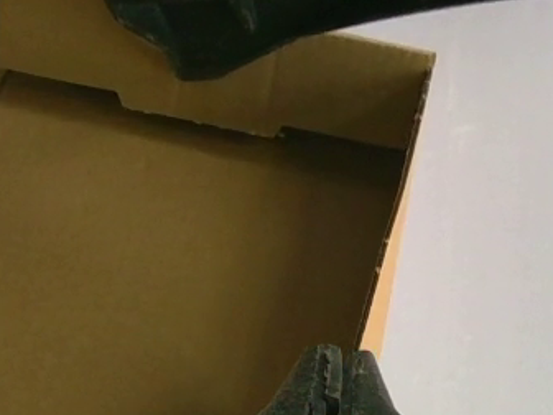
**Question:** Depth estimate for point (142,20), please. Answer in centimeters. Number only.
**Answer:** 15.9

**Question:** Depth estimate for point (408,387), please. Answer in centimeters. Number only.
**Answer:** 57.9

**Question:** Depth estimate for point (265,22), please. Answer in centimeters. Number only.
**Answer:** 17.6

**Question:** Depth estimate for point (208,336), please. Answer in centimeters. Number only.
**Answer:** 19.1

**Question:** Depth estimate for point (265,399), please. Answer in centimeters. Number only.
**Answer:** 18.1

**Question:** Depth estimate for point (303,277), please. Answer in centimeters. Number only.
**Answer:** 20.1

